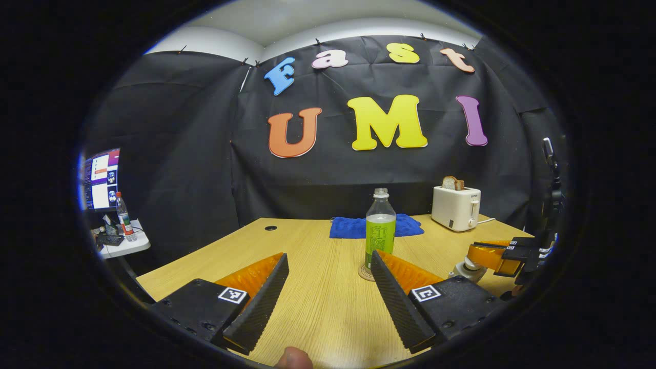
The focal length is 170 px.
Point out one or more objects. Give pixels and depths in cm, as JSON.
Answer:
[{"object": "table", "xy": [318, 307], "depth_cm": 19.5}]

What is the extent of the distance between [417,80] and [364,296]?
96.8cm

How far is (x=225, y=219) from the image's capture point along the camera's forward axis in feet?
2.371

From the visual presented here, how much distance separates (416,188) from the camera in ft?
1.974

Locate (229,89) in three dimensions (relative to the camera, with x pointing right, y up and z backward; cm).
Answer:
(-62.7, 70.2, -71.0)

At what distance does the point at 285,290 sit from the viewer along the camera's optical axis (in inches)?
9.53

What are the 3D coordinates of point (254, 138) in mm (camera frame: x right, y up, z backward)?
(-387, 289, -761)

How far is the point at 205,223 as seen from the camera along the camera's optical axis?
0.638 m

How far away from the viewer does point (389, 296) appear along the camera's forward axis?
0.080 metres

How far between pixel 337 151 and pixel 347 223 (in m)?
0.335

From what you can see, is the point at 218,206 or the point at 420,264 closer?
the point at 420,264

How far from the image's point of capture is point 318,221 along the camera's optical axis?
2.179 ft

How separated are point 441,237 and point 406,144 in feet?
1.405

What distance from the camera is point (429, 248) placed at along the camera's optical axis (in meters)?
0.348

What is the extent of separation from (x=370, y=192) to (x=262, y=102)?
813 mm

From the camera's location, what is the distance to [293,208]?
2.392ft

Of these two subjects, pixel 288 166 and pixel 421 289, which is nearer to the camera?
pixel 421 289

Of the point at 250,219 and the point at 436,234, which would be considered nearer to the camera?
the point at 436,234
